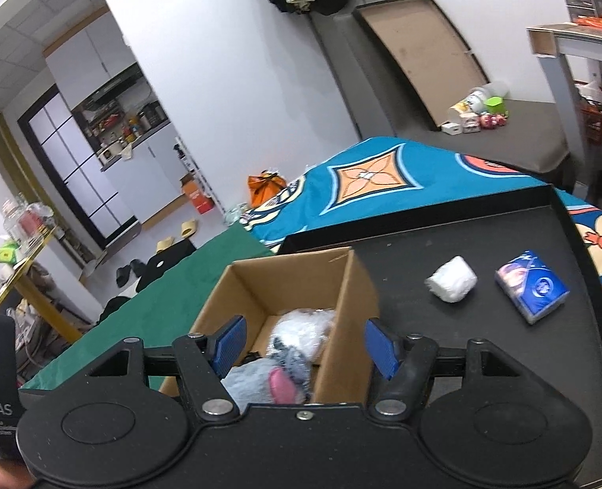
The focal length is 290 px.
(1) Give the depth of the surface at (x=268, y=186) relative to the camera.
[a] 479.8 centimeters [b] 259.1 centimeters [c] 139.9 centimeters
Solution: c
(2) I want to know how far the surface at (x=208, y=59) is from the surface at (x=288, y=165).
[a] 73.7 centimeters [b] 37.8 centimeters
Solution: a
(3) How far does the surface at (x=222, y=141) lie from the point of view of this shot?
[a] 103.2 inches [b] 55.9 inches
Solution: b
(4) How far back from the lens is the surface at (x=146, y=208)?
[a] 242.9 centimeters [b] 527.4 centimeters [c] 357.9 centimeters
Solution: a
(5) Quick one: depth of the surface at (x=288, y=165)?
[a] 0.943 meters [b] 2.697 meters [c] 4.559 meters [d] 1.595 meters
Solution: d
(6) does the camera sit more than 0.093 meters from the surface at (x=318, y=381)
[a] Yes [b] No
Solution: a
